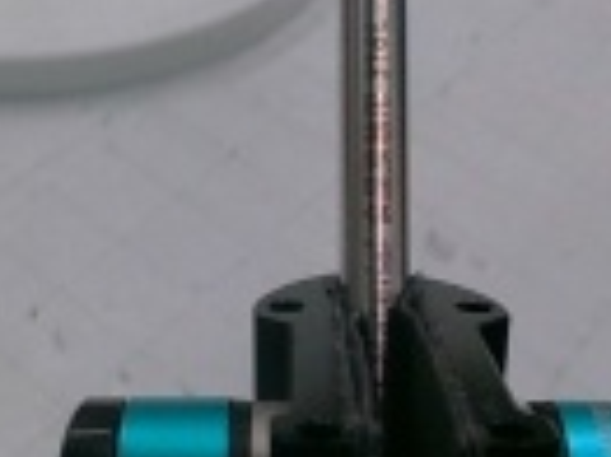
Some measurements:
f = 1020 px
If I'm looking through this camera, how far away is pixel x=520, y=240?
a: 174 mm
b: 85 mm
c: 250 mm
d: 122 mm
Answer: c: 250 mm
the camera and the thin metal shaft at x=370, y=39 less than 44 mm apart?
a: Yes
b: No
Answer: b: No
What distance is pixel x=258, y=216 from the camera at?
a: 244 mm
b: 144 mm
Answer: a: 244 mm
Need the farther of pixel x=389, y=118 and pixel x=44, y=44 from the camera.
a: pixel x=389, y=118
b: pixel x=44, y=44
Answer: b: pixel x=44, y=44
